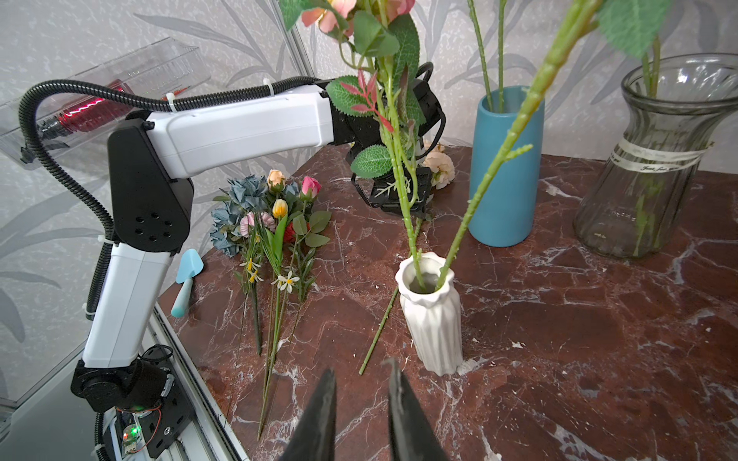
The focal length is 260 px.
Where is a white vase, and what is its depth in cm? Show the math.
Location: (431, 311)
Edge pixels: (406, 321), (460, 308)
Size in pixels = sqrt((460 - 406)**2 + (321 - 308)**2) = 56 px
Real size ~ 5.3 cm
Depth = focal length * real size / size in pixels = 260 * 5.3 / 56 = 24.6 cm
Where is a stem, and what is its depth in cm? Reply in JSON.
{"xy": [565, 37], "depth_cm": 9.7}
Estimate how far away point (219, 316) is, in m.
0.536
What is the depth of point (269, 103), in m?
0.273
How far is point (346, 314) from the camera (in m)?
0.448
